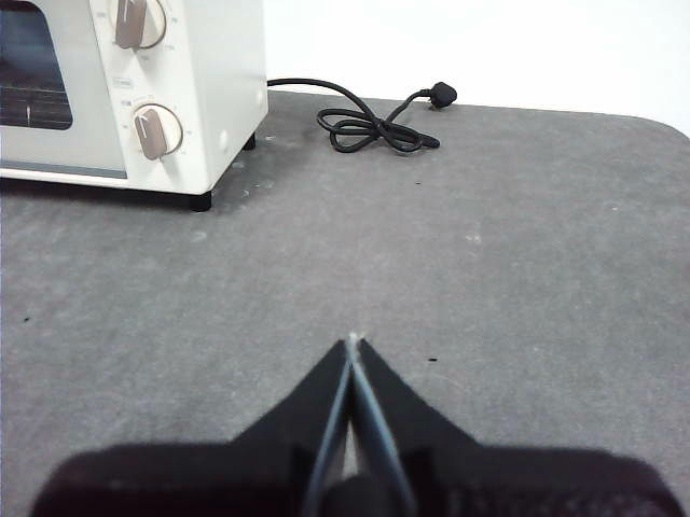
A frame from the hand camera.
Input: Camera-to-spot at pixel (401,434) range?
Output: That's 3.2 inches.
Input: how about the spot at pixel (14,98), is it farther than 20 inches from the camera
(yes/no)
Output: no
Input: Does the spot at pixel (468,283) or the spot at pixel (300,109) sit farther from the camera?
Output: My answer is the spot at pixel (300,109).
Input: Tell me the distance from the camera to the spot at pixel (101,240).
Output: Roughly 14.5 inches from the viewpoint.
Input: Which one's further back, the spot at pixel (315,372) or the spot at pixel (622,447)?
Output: The spot at pixel (622,447) is deeper.
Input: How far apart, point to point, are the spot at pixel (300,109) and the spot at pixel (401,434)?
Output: Best guess: 24.6 inches.
